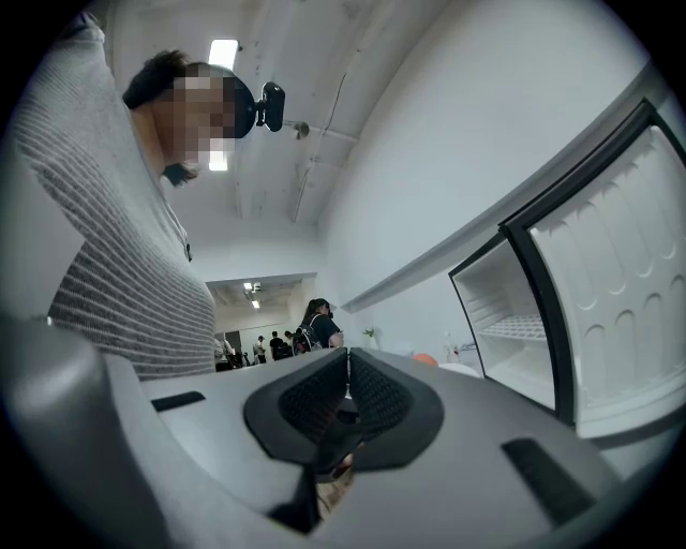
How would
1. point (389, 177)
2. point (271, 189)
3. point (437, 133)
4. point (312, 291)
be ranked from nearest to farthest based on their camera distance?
point (437, 133)
point (389, 177)
point (271, 189)
point (312, 291)

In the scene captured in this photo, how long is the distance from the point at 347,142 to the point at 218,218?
7.542ft

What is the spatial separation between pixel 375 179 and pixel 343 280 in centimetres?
131.7

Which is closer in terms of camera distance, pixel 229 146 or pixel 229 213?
pixel 229 146

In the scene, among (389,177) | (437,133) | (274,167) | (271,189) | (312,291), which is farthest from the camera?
(312,291)

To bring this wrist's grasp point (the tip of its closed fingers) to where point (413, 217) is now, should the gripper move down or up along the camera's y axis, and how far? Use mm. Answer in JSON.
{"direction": "up", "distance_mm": 454}

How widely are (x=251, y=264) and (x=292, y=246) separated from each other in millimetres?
726

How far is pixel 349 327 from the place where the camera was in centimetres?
229.3

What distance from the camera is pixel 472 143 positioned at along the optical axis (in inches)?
24.99

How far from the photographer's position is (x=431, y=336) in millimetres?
1208

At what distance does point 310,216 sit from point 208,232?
1718mm

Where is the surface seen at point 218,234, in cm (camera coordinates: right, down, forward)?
(-201.0, -56.9, 213.9)

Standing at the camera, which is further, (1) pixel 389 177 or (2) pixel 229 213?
(2) pixel 229 213

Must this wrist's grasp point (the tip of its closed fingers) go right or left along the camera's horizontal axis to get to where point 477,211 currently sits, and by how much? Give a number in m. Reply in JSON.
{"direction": "right", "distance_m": 0.737}

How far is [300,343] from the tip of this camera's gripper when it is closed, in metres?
1.38

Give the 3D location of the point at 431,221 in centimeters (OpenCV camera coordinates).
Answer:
(58.7, -33.3, 100.2)

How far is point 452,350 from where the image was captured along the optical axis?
2.153ft

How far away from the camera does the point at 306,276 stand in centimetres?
268.5

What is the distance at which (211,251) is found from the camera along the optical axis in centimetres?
203.0

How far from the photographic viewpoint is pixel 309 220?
9.310 ft

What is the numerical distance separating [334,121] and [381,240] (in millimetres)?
1404

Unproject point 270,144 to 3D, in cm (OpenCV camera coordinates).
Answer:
(-90.2, -152.3, 155.7)

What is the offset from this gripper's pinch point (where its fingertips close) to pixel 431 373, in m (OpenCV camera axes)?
(0.050, -0.002, -0.040)

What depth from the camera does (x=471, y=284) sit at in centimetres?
54.2

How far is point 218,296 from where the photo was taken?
11.940 ft

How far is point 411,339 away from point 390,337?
0.29 m

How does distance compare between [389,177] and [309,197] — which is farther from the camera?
[309,197]
